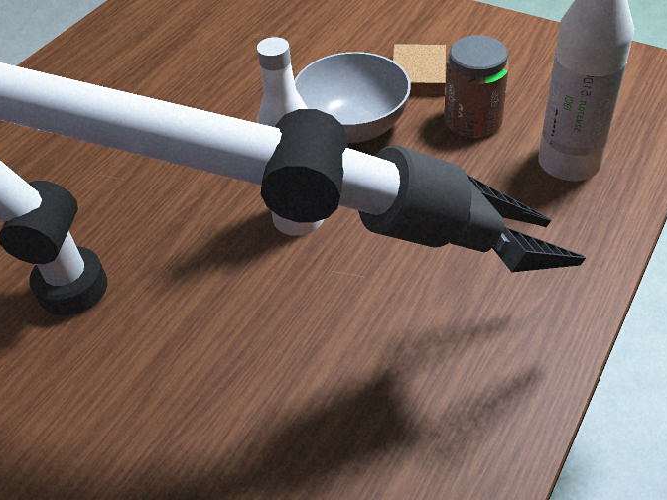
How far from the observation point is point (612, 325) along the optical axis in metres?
0.780

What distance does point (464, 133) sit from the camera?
3.198 feet

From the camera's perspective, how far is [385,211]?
1.953ft

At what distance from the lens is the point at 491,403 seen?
732 mm

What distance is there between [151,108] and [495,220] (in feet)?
0.911

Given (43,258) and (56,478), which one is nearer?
(56,478)

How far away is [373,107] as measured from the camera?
1.028 meters

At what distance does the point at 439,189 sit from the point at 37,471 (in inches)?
17.55

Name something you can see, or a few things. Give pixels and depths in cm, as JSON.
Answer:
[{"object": "jar", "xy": [475, 85], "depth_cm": 91.6}, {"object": "bowl", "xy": [356, 91], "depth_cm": 103.9}, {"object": "box", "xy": [423, 67], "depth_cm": 105.0}]

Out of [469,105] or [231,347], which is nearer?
[231,347]

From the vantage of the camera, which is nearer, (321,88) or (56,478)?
(56,478)

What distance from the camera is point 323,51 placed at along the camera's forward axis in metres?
1.131

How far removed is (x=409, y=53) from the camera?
107.4 centimetres

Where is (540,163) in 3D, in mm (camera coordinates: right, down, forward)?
(251, -105, 941)

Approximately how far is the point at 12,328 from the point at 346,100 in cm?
49.4

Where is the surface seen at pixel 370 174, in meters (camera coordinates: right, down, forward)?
(0.027, -0.055, 0.572)

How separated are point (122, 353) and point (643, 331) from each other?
1.460 metres

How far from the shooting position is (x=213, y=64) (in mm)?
1125
